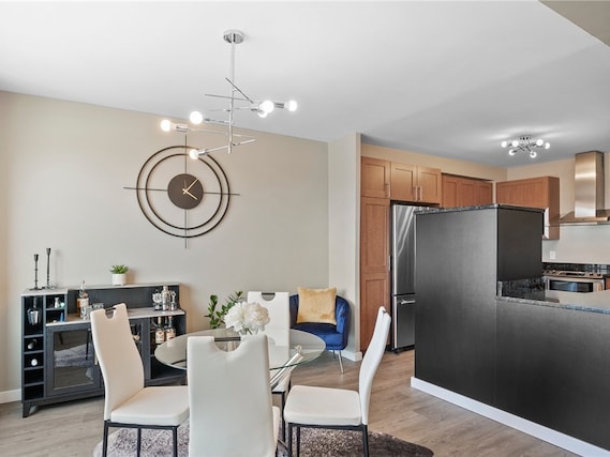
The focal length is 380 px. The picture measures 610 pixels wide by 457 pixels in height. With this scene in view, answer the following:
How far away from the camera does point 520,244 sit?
3107 mm

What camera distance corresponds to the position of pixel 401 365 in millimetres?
4244

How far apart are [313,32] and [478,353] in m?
2.69

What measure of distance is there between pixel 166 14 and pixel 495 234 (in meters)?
2.69

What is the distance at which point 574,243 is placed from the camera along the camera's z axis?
563cm

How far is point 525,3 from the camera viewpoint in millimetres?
1968

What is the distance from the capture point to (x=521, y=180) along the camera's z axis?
594 cm

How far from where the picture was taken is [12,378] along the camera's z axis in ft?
10.7

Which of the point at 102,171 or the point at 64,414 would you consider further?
the point at 102,171

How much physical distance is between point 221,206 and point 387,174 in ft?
6.92

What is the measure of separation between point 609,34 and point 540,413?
7.89ft

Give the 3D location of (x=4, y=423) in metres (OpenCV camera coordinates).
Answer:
(-2.24, 1.45, 2.88)

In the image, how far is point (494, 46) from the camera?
2423 mm

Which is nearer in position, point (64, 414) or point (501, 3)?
point (501, 3)

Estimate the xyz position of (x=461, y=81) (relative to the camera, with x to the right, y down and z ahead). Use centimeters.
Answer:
(122, -115, 297)

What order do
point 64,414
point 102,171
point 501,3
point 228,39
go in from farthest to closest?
point 102,171 > point 64,414 > point 228,39 > point 501,3

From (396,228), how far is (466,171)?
2.04 m

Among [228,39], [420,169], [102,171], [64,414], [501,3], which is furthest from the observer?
[420,169]

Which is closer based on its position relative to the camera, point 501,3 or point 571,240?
point 501,3

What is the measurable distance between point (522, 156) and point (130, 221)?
5344mm

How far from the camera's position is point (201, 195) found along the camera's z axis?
13.2 ft

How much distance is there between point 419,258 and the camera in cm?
363

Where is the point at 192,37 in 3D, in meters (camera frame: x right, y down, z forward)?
(-0.70, -1.18, 2.37)
